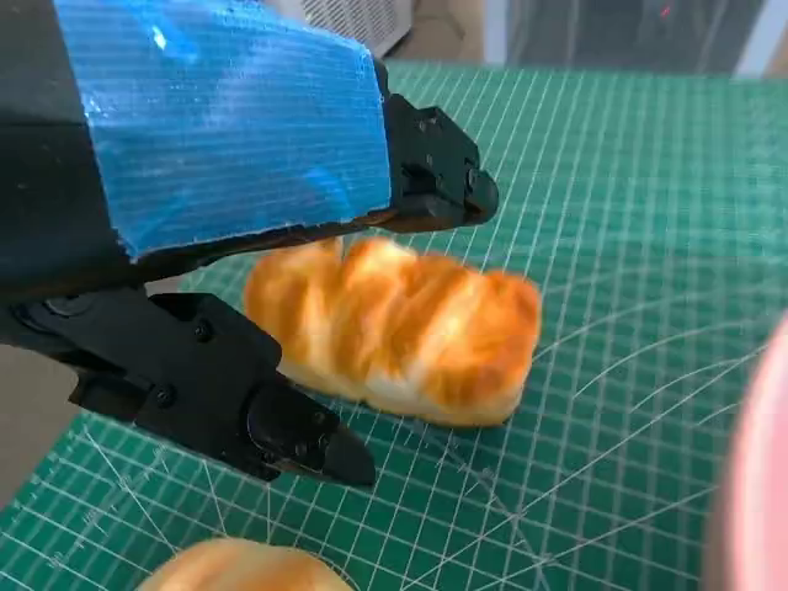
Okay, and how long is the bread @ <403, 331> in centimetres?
Around 10.5 cm

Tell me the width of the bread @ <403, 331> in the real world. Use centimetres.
Around 5.9 cm

